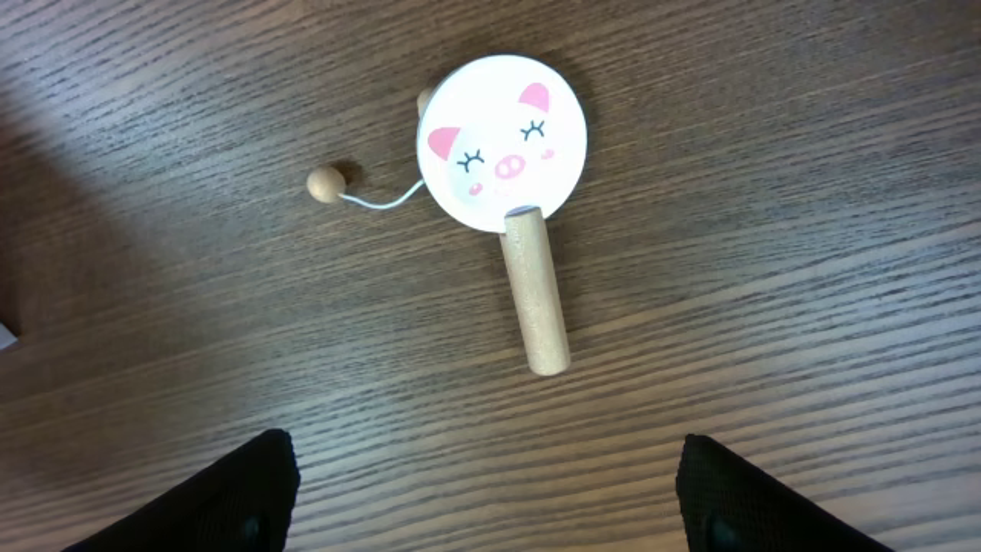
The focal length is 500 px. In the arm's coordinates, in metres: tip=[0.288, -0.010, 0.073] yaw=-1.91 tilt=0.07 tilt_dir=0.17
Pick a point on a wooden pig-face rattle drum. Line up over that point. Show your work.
Wooden pig-face rattle drum: pixel (501, 121)
Spot straight below the gripper: (495, 285)
Error right in the image: about 0.001 m
Error up in the image: about 0.057 m
Image right, in the arm's axes = (cos(yaw), sin(yaw)) = (cos(-1.91), sin(-1.91)) = (-0.333, -0.943)
Image up, in the arm's axes = (-sin(yaw), cos(yaw)) = (0.943, -0.333)
Move = error right * image right + error up * image up = 0.001 * (-0.333, -0.943) + 0.057 * (0.943, -0.333) = (0.053, -0.020) m
New position = tip + move = (0.288, -0.010) + (0.053, -0.020) = (0.341, -0.030) m
Distance to move = sqrt(0.053^2 + (-0.020)^2) = 0.057 m
Lined up already (within 0.02 m)? 0.057 >= 0.02, so no
